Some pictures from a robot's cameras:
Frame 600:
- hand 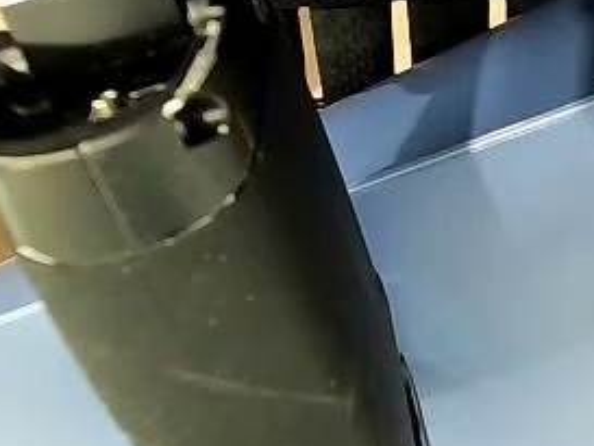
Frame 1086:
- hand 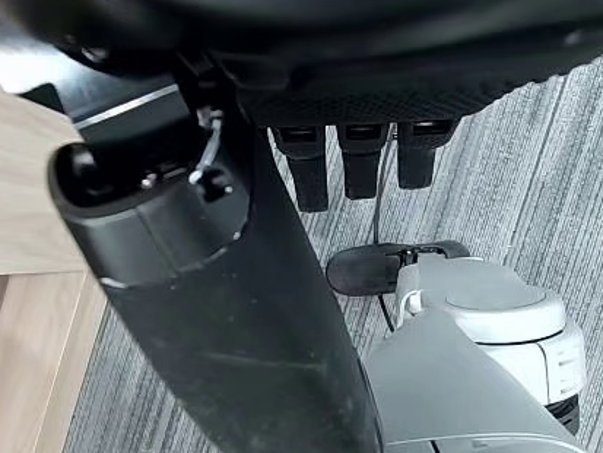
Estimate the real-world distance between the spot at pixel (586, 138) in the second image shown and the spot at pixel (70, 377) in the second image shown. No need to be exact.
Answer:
74 centimetres
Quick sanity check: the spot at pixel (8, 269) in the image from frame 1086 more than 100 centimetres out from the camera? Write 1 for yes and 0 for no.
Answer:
0
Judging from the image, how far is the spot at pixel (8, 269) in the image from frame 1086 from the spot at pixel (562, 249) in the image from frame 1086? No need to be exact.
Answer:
62 centimetres
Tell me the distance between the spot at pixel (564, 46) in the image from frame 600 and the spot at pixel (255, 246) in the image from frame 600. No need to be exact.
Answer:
6 centimetres
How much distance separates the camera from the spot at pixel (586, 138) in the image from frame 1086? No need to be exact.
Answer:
53 centimetres
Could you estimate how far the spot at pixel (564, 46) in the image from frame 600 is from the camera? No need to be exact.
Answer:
9 centimetres
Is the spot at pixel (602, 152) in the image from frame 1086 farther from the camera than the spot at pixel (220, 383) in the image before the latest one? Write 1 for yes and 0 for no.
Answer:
1
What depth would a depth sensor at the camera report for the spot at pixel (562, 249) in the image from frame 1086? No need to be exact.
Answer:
53 centimetres
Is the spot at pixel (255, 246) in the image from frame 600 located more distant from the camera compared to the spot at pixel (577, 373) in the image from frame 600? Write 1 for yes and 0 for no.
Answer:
0
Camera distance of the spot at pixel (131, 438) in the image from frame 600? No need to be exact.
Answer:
8 centimetres
